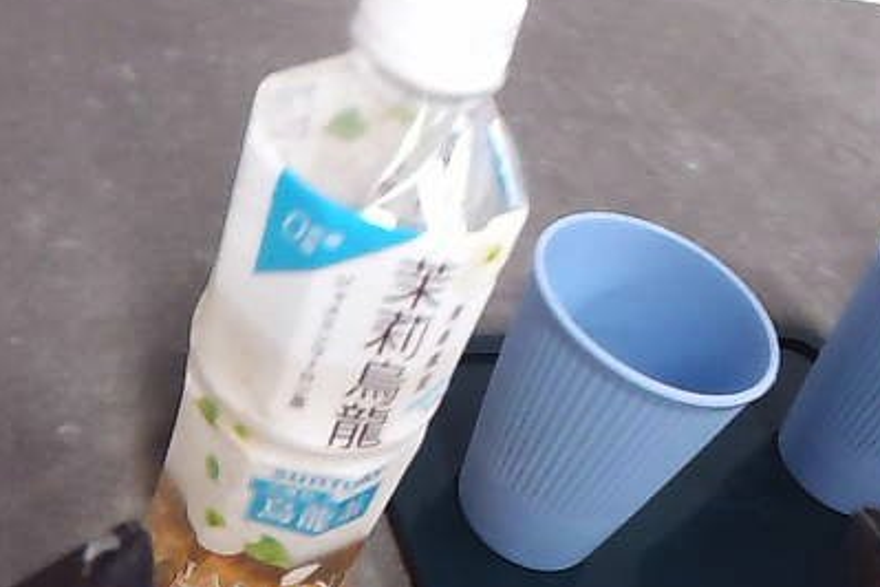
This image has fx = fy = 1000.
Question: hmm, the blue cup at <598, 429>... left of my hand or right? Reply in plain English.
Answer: The blue cup at <598, 429>? right.

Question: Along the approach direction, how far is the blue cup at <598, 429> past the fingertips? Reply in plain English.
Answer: 16 centimeters more.

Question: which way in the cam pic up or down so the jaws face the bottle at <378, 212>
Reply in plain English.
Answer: Go up to aim at the bottle at <378, 212>.

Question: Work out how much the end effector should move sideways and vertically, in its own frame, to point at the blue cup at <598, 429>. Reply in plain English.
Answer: The gripper should go 3 centimeters right and 7 centimeters down.

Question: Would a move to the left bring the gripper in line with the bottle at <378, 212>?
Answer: Yes.

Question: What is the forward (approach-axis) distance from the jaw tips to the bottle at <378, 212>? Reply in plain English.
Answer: 8 centimeters from the fingertips.

